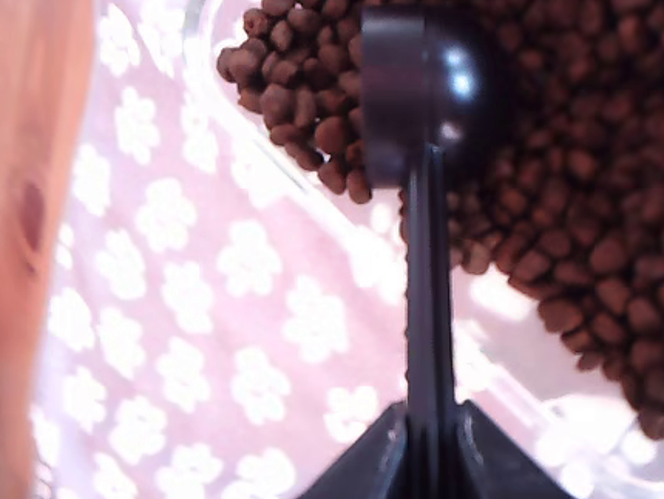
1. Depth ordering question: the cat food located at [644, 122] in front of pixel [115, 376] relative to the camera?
yep
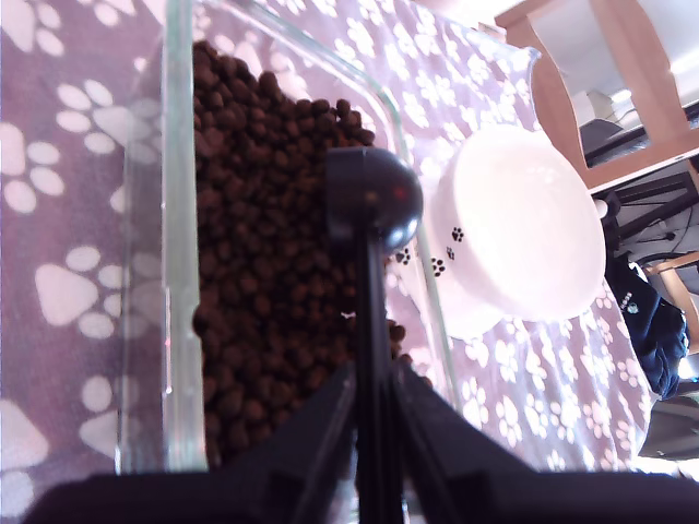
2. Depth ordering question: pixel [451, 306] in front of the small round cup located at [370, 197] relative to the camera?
nope
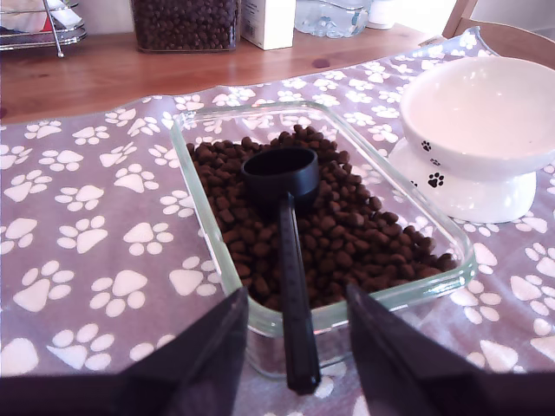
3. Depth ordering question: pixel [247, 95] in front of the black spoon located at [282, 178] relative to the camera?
nope
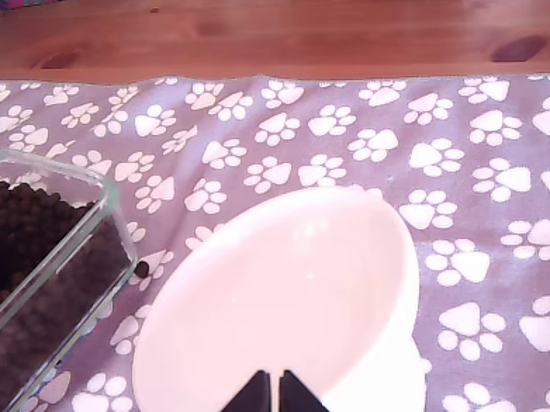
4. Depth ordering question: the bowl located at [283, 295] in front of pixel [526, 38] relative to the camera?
yep
